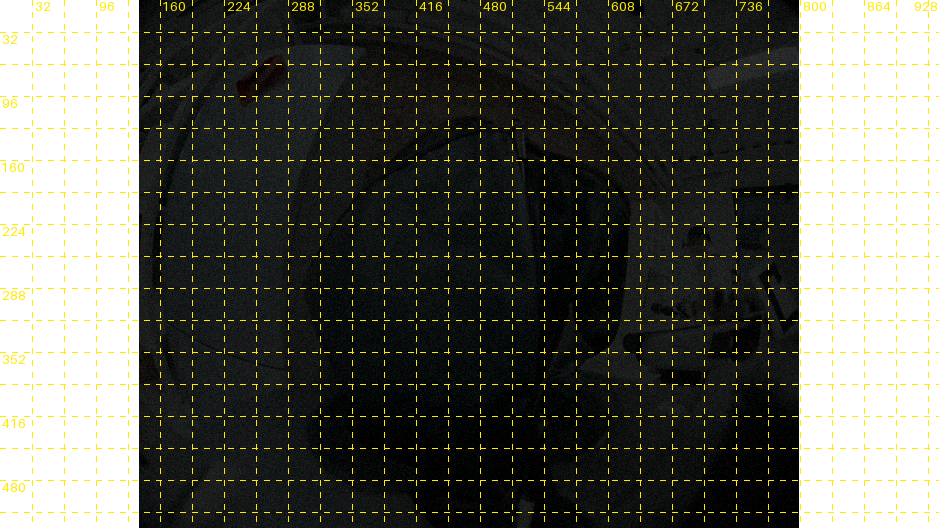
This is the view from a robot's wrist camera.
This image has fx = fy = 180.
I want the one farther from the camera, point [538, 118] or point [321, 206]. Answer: point [538, 118]
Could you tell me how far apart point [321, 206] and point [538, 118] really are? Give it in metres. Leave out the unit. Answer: 1.613
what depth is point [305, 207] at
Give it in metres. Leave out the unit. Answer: 0.346
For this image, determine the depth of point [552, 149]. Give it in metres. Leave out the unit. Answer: 1.265
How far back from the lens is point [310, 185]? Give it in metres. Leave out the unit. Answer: 0.342
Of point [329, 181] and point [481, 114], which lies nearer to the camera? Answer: point [329, 181]
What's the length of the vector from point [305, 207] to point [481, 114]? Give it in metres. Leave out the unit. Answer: 1.226
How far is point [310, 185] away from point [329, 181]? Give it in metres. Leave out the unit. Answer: 0.122
